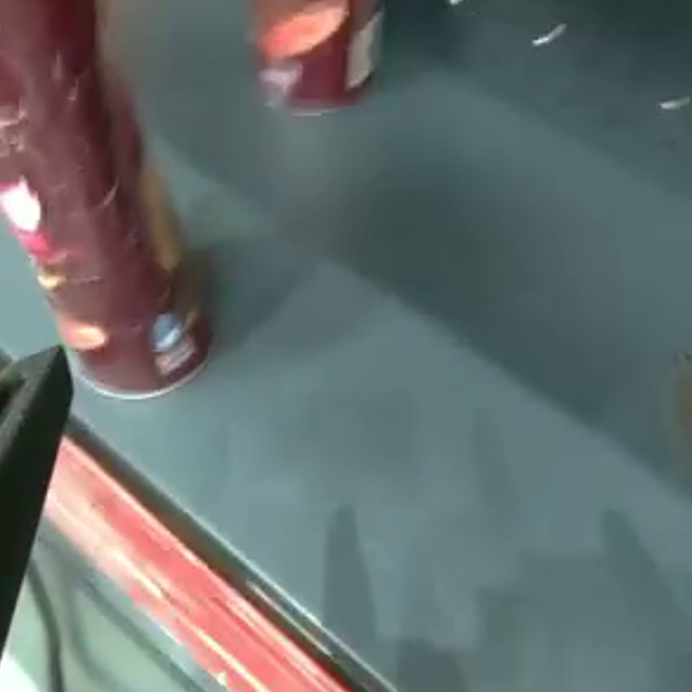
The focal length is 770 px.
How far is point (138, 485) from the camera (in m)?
0.330
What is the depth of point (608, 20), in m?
0.380
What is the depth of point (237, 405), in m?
0.348
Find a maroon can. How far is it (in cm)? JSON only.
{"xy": [317, 10], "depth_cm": 36.6}
